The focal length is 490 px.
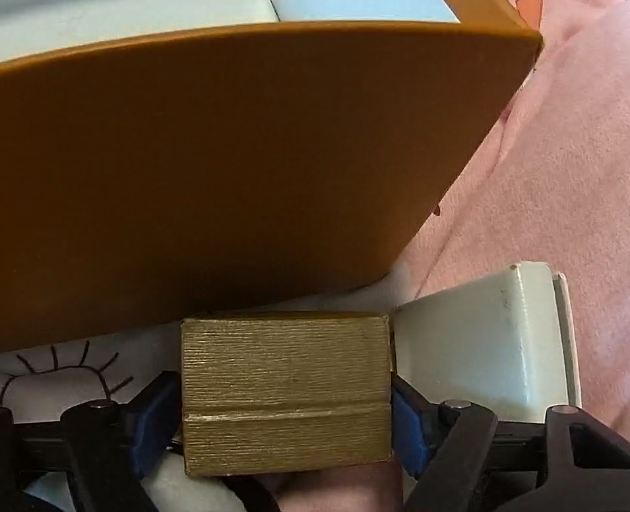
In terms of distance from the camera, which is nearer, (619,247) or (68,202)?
(68,202)

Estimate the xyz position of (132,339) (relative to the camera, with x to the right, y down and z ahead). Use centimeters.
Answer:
(-6.6, 3.0, 16.8)

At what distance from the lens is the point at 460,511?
0.06m

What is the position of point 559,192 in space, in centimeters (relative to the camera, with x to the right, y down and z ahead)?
(9.4, -2.5, 17.2)

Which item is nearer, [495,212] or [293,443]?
[293,443]

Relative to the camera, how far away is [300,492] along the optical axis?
14.0 cm

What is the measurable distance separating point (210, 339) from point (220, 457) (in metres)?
0.03

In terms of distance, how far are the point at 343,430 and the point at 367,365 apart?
0.02 m

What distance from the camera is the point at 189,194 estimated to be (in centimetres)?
11.0

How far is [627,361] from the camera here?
14.7 cm

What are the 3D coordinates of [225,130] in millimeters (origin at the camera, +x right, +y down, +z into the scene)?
(-18, -25, 95)

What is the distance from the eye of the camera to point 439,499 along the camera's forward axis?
0.07 m

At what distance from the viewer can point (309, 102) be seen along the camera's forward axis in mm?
95

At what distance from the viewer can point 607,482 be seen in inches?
2.48

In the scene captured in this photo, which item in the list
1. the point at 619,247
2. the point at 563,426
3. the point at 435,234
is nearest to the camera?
the point at 563,426

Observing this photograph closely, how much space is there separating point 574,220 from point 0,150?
180mm

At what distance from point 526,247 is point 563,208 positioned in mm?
21

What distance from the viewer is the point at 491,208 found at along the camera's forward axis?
0.610 ft

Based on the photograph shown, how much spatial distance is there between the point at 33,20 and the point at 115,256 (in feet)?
0.69

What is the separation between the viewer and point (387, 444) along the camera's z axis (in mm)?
122

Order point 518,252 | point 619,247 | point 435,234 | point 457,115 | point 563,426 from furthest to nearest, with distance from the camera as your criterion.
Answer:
point 435,234 → point 518,252 → point 619,247 → point 457,115 → point 563,426

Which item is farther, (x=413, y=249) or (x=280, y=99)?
(x=413, y=249)
